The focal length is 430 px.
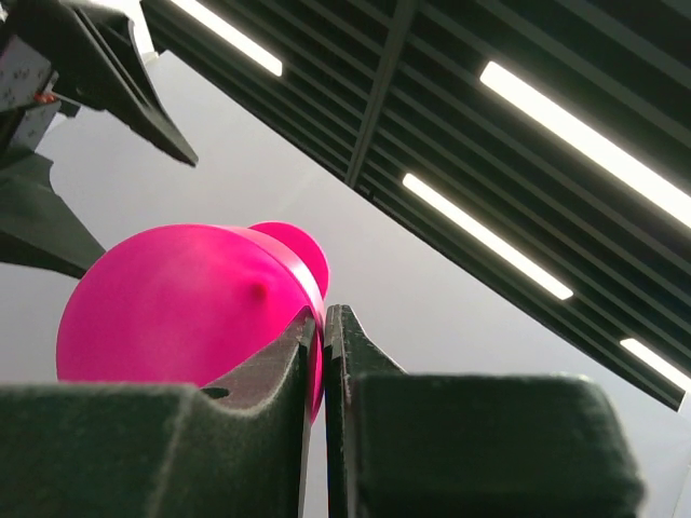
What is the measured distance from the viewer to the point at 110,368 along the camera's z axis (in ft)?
0.404

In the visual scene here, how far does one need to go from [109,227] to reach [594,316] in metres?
2.740

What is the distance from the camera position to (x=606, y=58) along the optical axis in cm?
152.6

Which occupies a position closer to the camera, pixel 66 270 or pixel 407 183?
pixel 66 270

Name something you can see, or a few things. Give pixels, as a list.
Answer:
- pink wine glass (184, 302)

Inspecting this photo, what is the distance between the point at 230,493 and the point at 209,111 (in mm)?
875

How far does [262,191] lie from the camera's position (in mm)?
778

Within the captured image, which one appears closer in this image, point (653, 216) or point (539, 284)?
point (653, 216)

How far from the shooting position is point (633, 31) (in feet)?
4.547

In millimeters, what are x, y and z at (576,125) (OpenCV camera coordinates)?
(956, -572, 1751)

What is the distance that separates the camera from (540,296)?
2737 millimetres

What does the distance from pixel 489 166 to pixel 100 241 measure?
202.2 centimetres

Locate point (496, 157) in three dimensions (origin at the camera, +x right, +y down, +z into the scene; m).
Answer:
(0.739, -0.523, 2.087)

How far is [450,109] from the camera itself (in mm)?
2120

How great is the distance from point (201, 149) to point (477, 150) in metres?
1.650

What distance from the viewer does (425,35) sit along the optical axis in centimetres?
183.5

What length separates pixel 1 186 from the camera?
212 millimetres

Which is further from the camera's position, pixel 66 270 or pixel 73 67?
pixel 66 270
